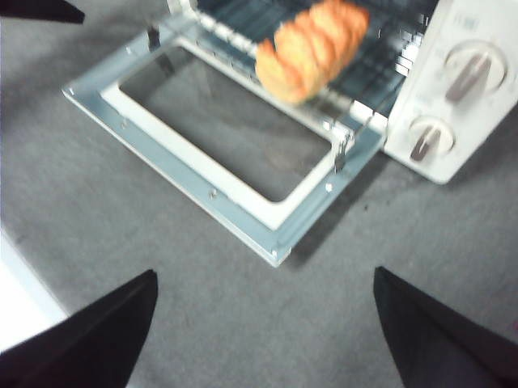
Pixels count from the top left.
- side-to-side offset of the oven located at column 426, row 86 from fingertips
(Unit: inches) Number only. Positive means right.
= +4.6
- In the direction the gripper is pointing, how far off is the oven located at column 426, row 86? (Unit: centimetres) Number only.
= 17.2
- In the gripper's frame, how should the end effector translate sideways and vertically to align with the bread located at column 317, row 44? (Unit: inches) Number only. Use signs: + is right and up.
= [+1.6, +3.0]
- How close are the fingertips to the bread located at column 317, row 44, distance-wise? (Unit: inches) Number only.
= 9.0
